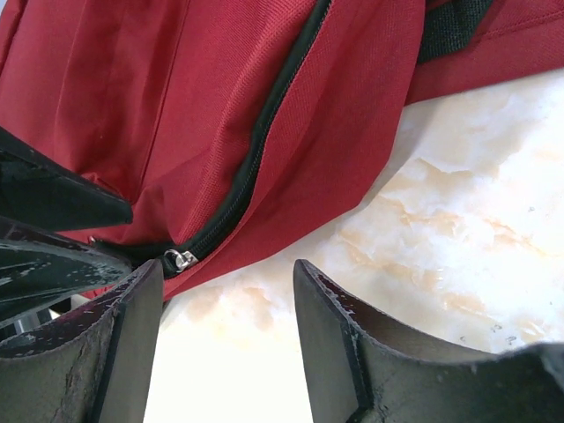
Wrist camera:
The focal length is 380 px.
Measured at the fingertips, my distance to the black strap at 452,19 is 18.1 cm.
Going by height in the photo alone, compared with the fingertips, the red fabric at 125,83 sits higher.
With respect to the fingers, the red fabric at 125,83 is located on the left.
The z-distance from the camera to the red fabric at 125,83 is 28.3 cm.
